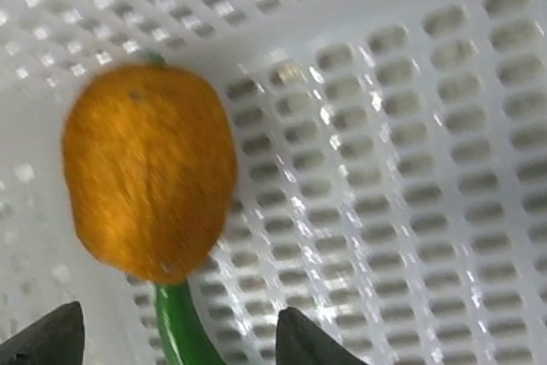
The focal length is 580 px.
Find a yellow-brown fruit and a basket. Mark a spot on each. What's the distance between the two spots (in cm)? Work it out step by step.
Yellow-brown fruit: at (148, 142), depth ≈ 16.1 cm
Basket: at (426, 67), depth ≈ 16.5 cm
Difference across the image ≈ 8.4 cm
Depth difference = 16.5 - 16.1 = 0.4 cm
Total distance = √(difference across the image² + depth difference²) = √(8.4² + 0.4²) = 8.4 cm
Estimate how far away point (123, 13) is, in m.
0.151
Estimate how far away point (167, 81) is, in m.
0.164
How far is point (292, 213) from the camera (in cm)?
19.5
